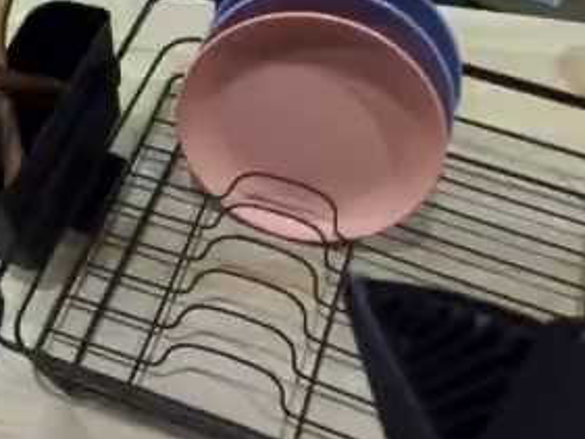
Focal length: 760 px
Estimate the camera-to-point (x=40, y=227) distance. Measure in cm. 45.7 cm
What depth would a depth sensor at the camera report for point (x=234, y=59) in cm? 48.9 cm
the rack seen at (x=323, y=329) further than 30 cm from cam yep
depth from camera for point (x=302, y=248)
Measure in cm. 56.1 cm
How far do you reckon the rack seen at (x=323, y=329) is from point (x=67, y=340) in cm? 17.4 cm
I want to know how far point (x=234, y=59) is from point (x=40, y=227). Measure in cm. 16.4 cm
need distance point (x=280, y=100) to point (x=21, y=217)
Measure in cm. 18.5 cm
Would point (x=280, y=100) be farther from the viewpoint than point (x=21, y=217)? yep
